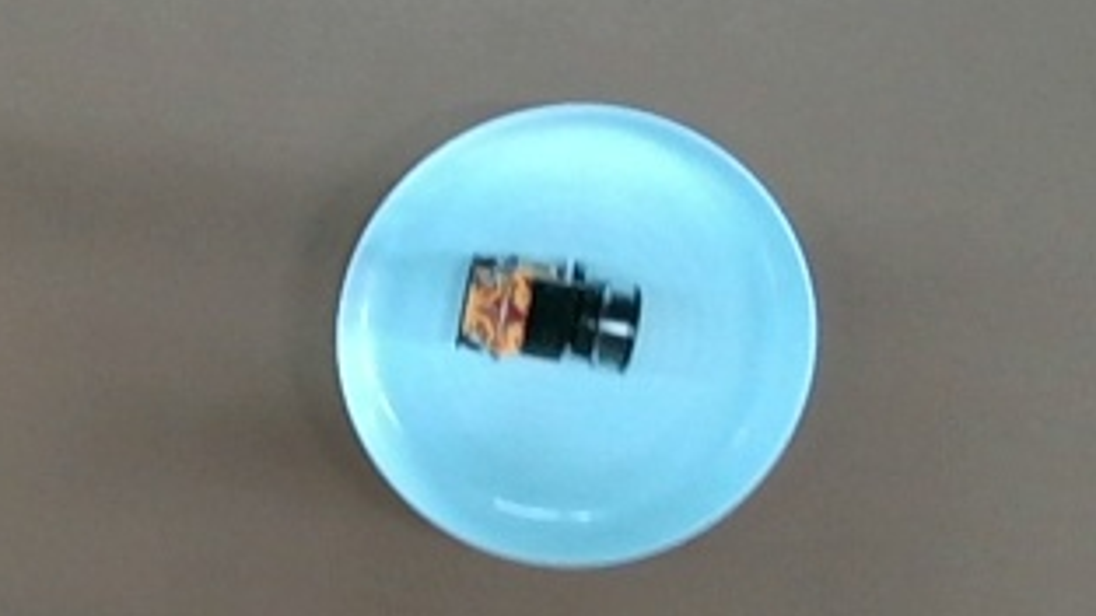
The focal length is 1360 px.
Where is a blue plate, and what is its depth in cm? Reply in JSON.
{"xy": [551, 463], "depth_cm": 54.1}
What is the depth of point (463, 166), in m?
0.52
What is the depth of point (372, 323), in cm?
53.0
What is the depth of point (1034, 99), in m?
0.51
